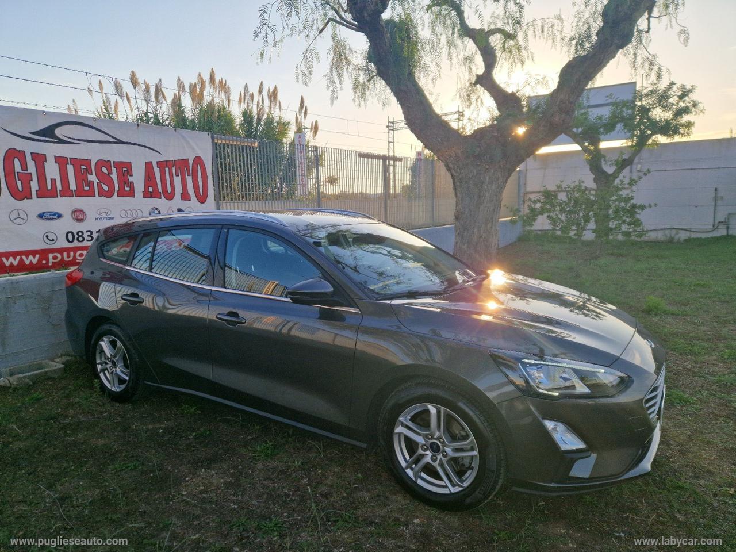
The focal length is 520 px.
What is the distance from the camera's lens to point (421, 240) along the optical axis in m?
4.36

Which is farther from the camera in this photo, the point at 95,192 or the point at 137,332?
the point at 95,192

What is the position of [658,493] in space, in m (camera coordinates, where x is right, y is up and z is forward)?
(1.64, -1.23, 2.93)

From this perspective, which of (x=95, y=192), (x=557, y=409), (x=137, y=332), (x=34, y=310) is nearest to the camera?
(x=557, y=409)

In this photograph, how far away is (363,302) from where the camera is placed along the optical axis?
3.03 metres

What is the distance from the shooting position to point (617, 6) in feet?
22.5

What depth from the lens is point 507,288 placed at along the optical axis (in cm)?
368

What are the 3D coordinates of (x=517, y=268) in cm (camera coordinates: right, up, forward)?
(345, 18, 1201)

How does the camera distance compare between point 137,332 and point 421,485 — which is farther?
point 137,332

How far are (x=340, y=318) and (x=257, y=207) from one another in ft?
19.4

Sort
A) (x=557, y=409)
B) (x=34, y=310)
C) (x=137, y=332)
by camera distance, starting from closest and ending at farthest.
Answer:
1. (x=557, y=409)
2. (x=137, y=332)
3. (x=34, y=310)

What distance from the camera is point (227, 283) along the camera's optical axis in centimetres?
353

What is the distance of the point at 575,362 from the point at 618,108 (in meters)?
15.5

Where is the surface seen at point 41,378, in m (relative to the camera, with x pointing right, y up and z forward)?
(-2.97, -0.94, 4.74)

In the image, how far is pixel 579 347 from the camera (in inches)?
106

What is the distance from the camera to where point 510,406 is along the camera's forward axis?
250cm

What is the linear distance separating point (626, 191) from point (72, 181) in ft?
59.3

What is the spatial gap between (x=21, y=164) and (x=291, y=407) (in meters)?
4.59

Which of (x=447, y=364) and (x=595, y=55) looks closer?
(x=447, y=364)

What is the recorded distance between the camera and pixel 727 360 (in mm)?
5078

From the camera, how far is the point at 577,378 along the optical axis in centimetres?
254

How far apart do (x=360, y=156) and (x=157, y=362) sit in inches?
315

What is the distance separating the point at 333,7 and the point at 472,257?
4207mm
